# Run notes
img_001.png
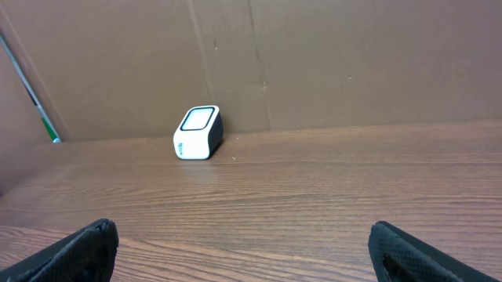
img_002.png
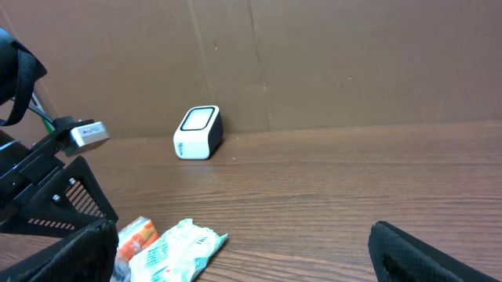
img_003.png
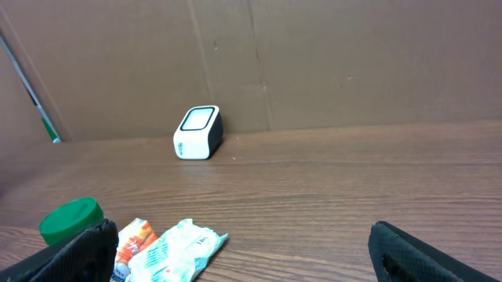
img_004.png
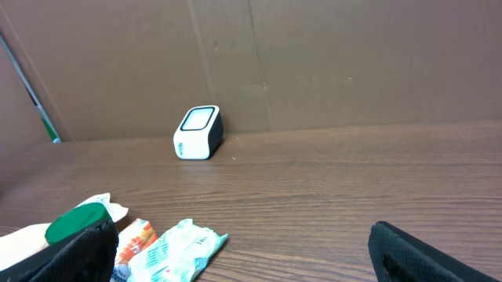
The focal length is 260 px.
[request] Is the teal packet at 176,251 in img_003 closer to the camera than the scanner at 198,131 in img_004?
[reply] yep
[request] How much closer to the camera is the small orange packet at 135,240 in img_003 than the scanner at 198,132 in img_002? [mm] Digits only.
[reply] 258
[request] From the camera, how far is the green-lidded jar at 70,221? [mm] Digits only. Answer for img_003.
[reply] 305
